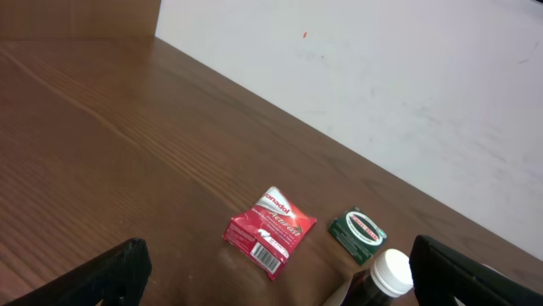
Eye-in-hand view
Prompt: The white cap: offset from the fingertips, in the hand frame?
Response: 8.4 centimeters right; 9.9 centimeters down; 7.2 centimeters forward.

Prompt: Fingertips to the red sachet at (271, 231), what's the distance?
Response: 19.5 centimeters.

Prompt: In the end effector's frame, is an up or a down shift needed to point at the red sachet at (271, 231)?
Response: Down.

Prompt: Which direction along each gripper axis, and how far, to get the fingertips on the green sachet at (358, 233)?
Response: 11.0 centimeters right; 17.7 centimeters down; 20.4 centimeters forward.

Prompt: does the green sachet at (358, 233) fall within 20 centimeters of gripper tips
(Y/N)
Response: N.

